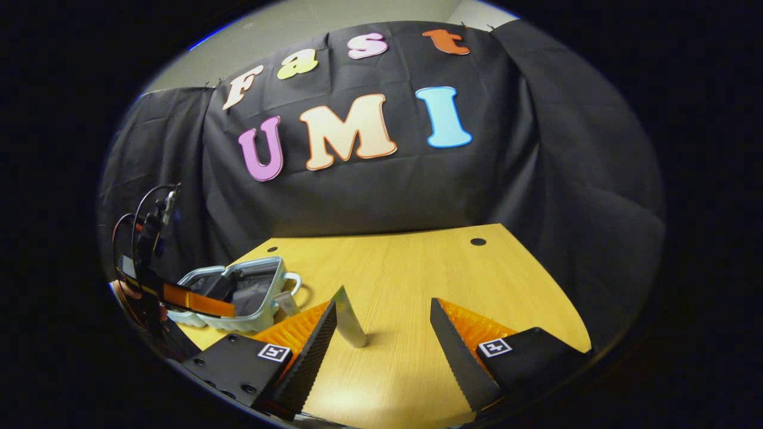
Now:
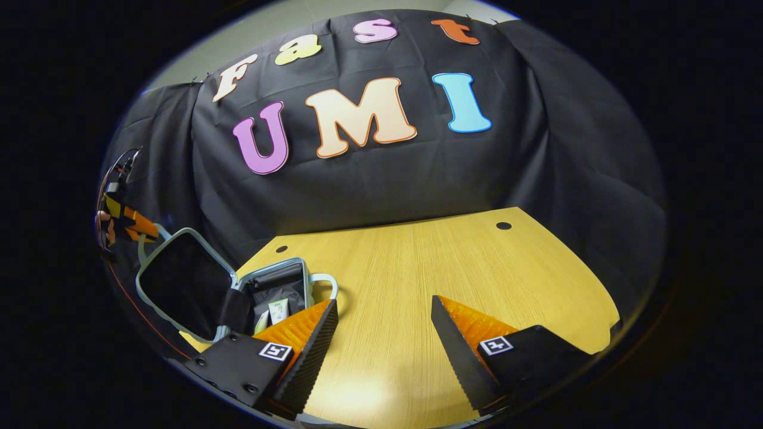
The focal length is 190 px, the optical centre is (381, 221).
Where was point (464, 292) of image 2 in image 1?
[413, 302]
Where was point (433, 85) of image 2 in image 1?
[416, 100]
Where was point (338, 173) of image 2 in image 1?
[325, 184]
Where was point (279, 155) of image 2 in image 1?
[275, 165]
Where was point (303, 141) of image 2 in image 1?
[295, 153]
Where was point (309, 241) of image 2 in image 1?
[296, 244]
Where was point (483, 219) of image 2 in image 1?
[460, 234]
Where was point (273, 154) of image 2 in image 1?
[270, 163]
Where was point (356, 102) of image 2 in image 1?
[343, 119]
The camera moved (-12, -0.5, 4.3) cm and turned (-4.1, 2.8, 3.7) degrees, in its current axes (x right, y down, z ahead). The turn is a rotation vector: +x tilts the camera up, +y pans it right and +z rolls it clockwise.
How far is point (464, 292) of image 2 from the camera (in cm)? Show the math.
Same point in image 1: (413, 302)
Lens distortion: too large to triangulate
Depth by eye ≈ 37.0 cm
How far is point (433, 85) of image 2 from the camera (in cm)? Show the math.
Same point in image 1: (416, 100)
Lens distortion: too large to triangulate
Depth by eye ≈ 50.7 cm
